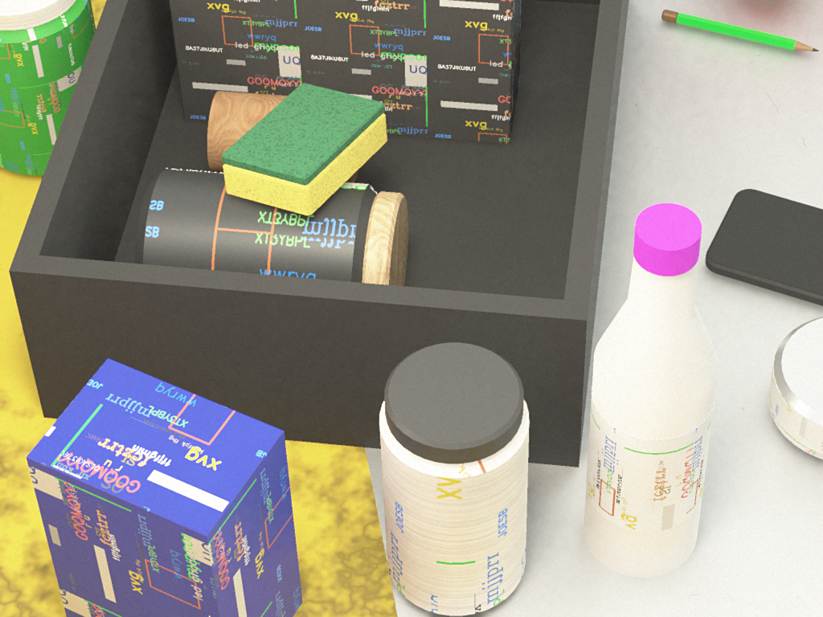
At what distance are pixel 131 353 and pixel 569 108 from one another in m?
0.36

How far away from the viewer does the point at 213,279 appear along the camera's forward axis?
1.10 meters

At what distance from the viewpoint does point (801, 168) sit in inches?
51.82

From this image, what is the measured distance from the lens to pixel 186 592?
1.01 m

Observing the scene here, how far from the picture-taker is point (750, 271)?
1.25 meters

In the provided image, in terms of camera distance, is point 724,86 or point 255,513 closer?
point 255,513

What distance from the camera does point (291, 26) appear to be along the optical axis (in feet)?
4.22

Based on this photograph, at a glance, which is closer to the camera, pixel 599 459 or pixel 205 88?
pixel 599 459

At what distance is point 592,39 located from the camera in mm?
1397

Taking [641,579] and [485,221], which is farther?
[485,221]

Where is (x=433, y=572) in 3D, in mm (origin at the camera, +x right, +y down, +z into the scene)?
(11, 132, 1069)

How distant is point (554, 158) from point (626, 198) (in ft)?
0.18

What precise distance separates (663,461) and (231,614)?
0.728 feet

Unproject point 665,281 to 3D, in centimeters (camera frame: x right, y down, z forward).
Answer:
(11.5, -1.2, 96.9)

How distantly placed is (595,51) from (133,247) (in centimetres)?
30.0

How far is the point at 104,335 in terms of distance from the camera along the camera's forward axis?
3.727 feet

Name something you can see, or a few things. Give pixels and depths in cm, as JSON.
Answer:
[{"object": "bottle", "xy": [652, 406], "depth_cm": 101.2}, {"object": "jar", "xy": [455, 477], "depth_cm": 100.9}]

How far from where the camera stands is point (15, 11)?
123.1cm
